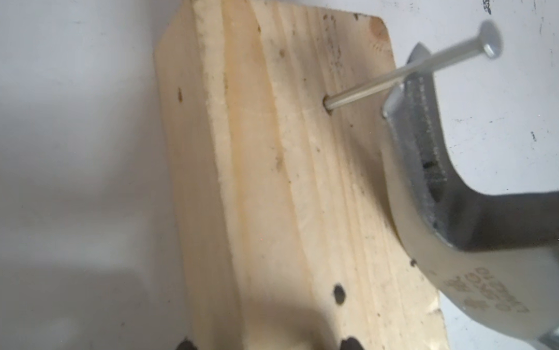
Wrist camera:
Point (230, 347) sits 91 mm from the camera.
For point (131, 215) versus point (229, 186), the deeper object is point (131, 215).
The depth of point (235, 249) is 86 mm.
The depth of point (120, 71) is 112 mm.
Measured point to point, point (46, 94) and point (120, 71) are 23 mm apart.
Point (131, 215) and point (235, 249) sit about 44 mm from each other.
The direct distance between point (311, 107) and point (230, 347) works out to 66 mm.
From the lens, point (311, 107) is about 105 mm away.
